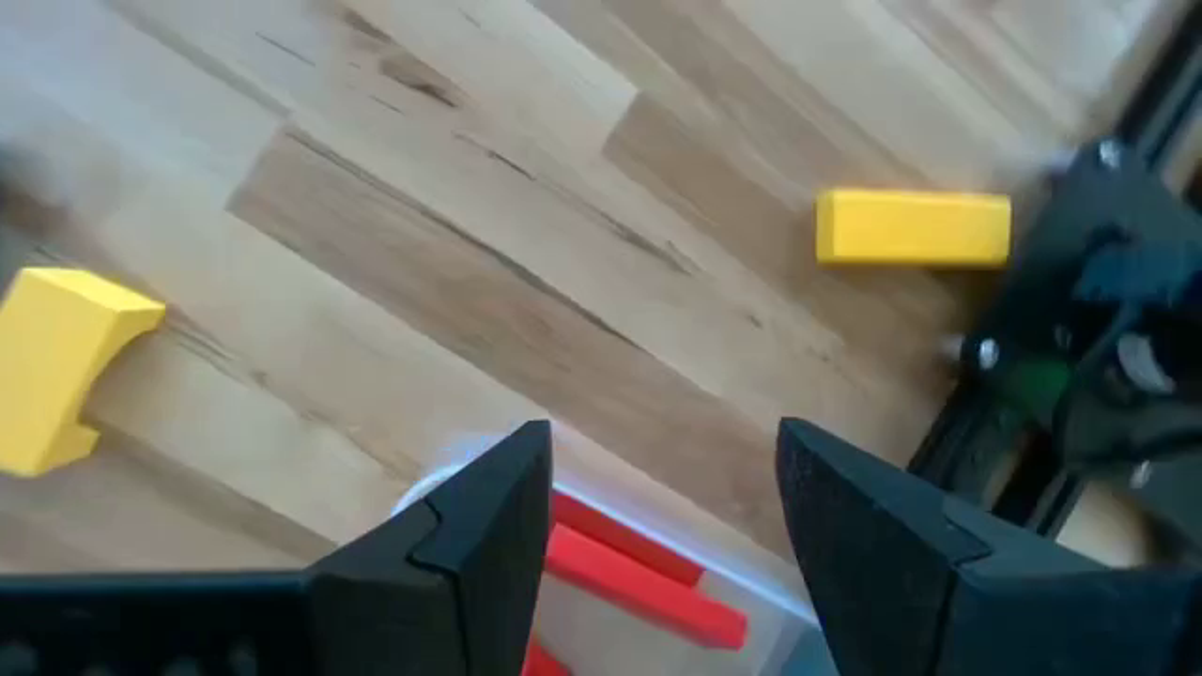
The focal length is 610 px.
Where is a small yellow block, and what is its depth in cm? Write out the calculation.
Pixel: (883, 226)
Edge pixels: (912, 263), (914, 191)
Size in the image = √((914 - 912)² + (263 - 191)²) = 72 px
Physical size ≈ 3.2 cm
Distance = focal length × physical size / size in the image = 610 × 3.2 / 72 = 27.1 cm
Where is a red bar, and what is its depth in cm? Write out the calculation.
Pixel: (586, 564)
Edge pixels: (635, 612), (655, 571)
Size in the image = √((655 - 635)² + (612 - 571)²) = 46 px
Physical size ≈ 1.9 cm
Distance = focal length × physical size / size in the image = 610 × 1.9 / 46 = 25.2 cm
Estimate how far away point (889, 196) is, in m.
0.27
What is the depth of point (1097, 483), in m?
0.32
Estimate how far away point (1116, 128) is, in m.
0.30
